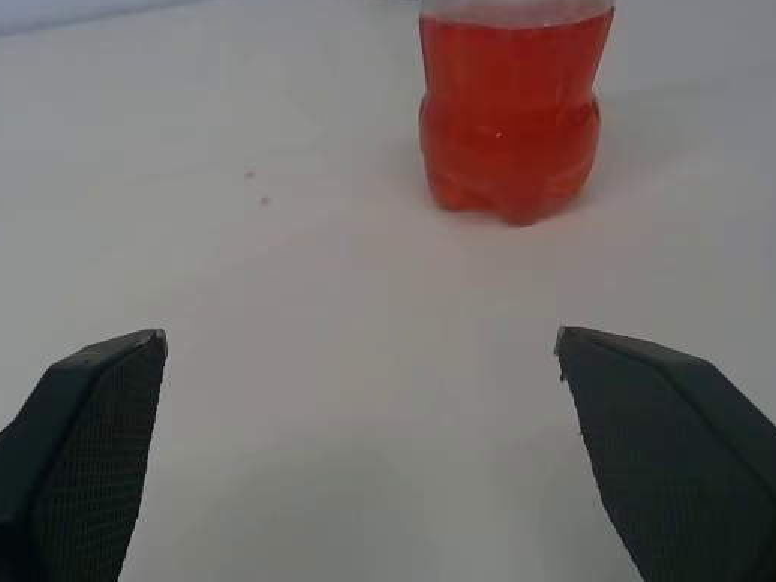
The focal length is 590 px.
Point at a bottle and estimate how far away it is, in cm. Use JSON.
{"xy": [517, 5], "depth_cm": 17.4}
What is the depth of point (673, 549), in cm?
7.1
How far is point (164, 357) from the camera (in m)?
0.101
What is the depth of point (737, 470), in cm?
6.2
